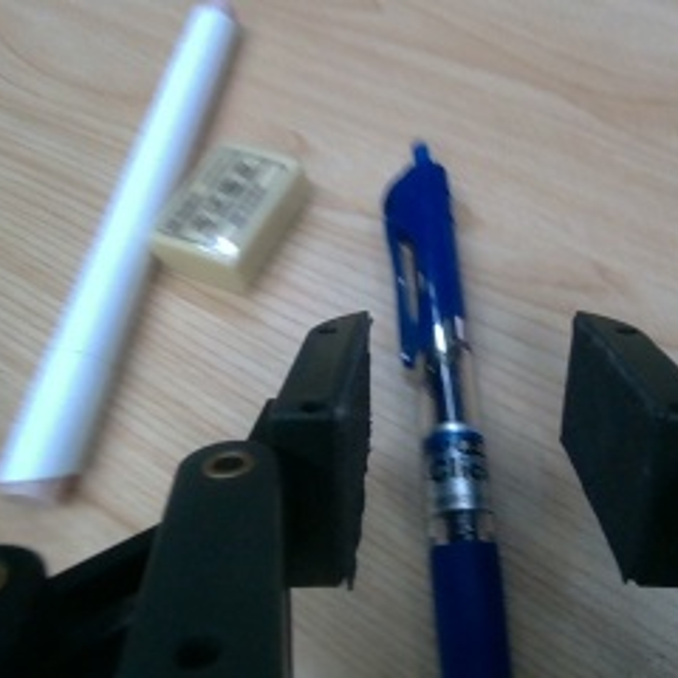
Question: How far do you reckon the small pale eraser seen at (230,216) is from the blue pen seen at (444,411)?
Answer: 0.064 m

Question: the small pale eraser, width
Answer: Best guess: 0.024 m.

